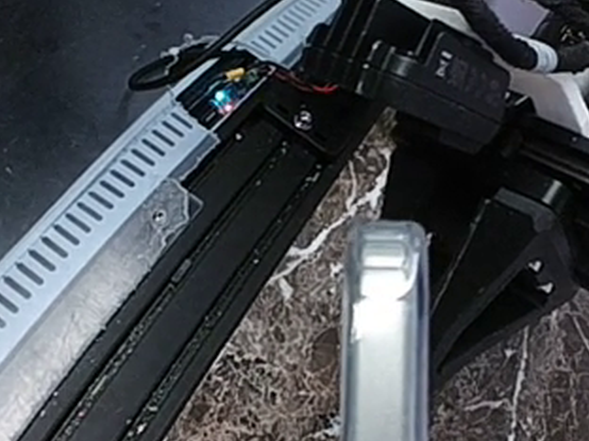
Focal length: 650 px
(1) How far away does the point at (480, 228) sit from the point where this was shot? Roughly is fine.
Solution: Around 8 inches.
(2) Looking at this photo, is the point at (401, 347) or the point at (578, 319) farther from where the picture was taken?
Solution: That would be the point at (578, 319).
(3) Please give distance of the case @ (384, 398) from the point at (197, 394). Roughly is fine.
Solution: Just about 11 inches.
